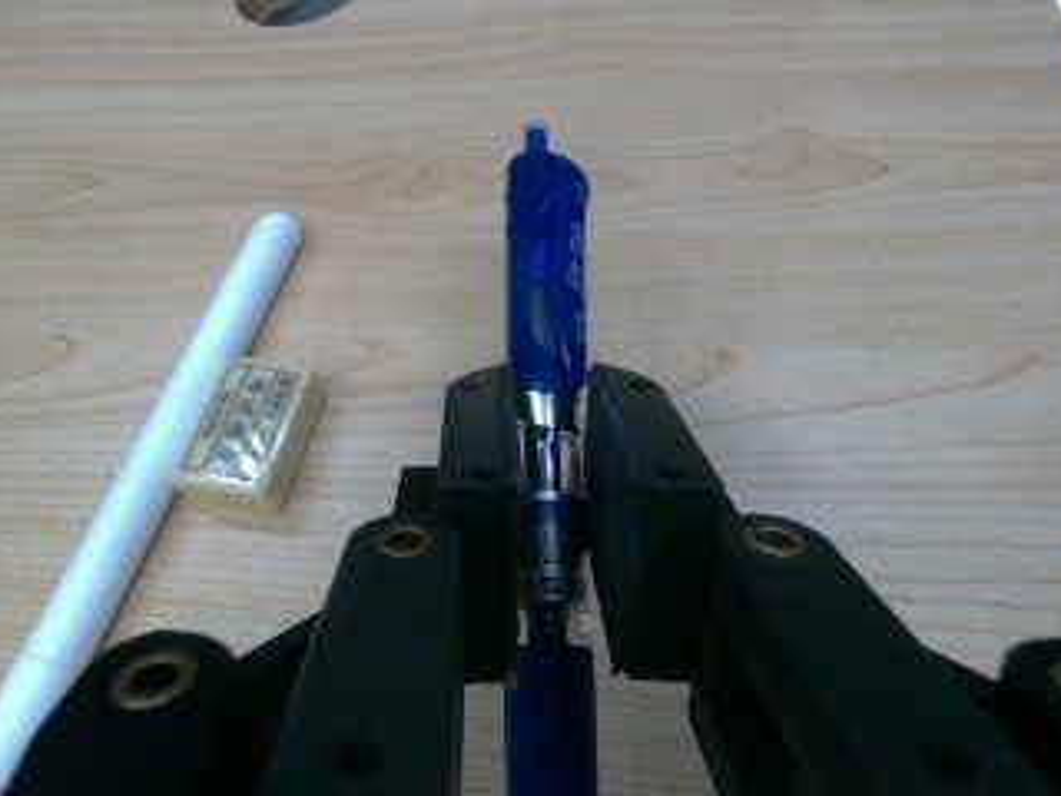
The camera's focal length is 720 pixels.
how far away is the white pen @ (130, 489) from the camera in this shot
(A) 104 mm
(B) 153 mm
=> B
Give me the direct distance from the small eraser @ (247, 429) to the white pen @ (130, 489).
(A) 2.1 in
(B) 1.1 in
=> B
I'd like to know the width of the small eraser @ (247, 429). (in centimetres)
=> 2.3 cm
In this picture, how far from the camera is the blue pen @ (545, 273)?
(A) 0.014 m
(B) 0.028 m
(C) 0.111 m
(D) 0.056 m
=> C
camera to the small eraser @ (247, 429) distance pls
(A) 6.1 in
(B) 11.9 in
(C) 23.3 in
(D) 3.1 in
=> A
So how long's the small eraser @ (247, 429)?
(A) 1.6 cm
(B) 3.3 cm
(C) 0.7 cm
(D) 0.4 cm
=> B
